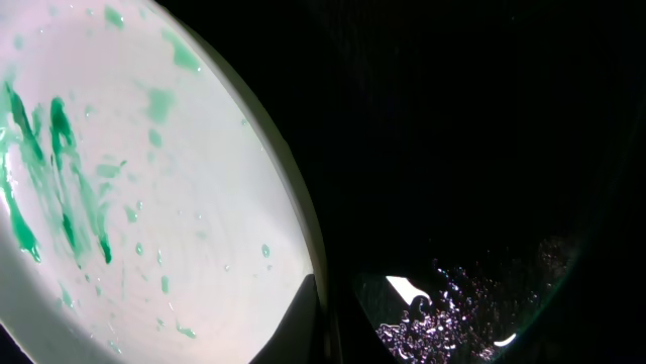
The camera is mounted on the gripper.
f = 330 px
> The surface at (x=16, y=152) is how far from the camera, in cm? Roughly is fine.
16 cm
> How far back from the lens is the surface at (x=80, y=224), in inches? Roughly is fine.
6 in
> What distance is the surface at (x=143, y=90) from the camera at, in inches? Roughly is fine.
5 in
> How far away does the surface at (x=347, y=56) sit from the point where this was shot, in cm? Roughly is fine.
9 cm
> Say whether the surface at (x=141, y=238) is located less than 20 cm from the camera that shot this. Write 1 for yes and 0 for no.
1
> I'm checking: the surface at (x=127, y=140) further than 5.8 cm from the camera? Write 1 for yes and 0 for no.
1
